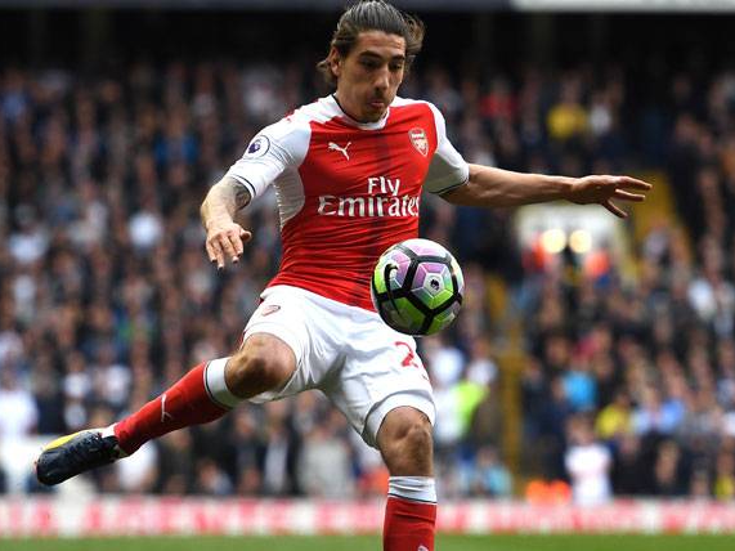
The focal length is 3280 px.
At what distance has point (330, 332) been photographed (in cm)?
1454

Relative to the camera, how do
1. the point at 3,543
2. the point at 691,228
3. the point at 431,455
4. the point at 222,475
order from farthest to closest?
the point at 691,228 > the point at 222,475 > the point at 3,543 > the point at 431,455

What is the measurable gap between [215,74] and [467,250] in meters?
7.08

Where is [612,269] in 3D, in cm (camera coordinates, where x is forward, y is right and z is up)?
(4056, 302, 7)

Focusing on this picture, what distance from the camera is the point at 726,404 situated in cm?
3691

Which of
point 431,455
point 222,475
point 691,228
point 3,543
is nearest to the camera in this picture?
point 431,455

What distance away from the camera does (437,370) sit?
3619cm

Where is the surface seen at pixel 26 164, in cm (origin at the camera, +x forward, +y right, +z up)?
(4128, -430, 140)

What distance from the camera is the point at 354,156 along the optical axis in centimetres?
1479

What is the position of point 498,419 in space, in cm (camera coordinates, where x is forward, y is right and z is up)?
(3576, 143, -156)

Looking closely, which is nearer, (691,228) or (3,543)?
(3,543)

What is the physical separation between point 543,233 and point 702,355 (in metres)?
6.29

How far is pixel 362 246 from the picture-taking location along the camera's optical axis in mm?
14930

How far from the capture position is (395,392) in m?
14.3

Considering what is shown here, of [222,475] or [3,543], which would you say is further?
[222,475]

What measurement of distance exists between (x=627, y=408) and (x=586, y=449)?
1.33 m

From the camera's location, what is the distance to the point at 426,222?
131ft

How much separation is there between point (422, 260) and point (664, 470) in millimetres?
19990

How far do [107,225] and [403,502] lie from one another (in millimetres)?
25912

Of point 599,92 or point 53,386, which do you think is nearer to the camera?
point 53,386

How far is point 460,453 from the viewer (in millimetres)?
35165

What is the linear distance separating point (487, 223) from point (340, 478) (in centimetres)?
854

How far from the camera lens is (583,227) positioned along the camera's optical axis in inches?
1834
